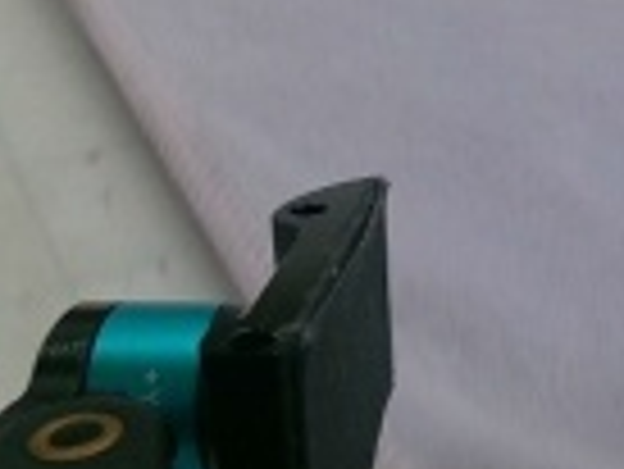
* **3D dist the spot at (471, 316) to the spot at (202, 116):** 6.0 cm.
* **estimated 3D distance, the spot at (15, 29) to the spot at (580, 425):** 12.1 cm.
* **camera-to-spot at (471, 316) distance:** 15.8 cm.
